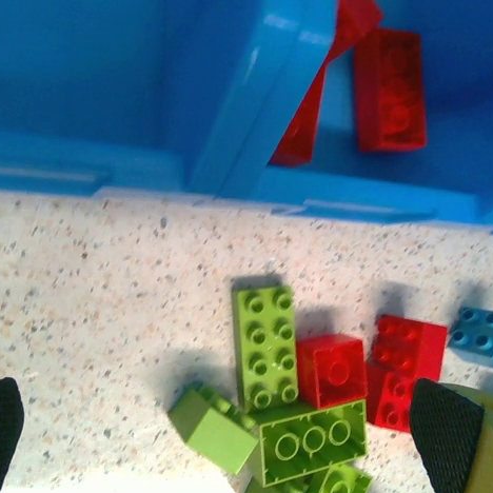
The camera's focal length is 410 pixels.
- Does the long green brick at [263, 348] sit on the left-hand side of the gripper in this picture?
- No
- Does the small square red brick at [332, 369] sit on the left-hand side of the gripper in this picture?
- No
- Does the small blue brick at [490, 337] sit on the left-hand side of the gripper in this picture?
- No
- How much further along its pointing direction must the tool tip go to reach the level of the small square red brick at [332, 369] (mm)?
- 97 mm
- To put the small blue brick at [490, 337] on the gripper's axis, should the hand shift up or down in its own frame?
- Down
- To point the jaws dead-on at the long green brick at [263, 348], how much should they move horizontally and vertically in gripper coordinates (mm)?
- Right 25 mm, then down 69 mm
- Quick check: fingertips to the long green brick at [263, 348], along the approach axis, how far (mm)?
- 101 mm
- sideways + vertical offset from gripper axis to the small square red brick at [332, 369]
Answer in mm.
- Right 61 mm, then down 79 mm
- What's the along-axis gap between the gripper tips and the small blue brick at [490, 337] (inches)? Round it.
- 5 in
